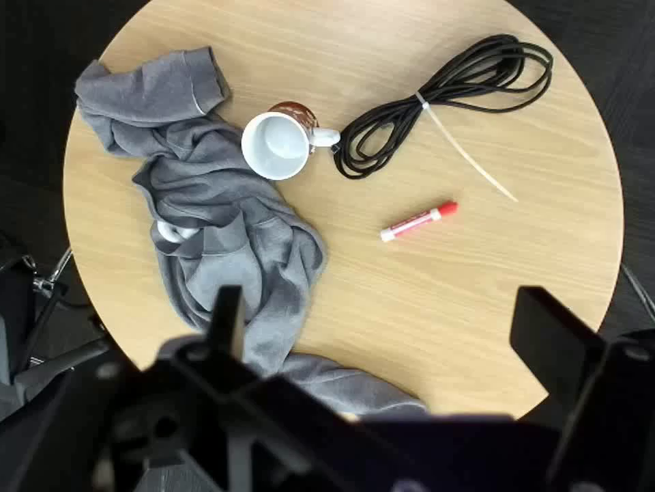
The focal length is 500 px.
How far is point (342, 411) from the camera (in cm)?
86.7
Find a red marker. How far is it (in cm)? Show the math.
Pixel: (434, 214)
Endpoints: (381, 237), (457, 204)
Apparent size = sqrt((457 - 381)^2 + (237 - 204)^2) = 83 px
Real size ≈ 11.9 cm
Distance from the camera = focal length * real size / apparent size = 500 * 11.9 / 83 = 71.7 cm
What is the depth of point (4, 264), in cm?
125.6
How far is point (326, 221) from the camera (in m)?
0.797
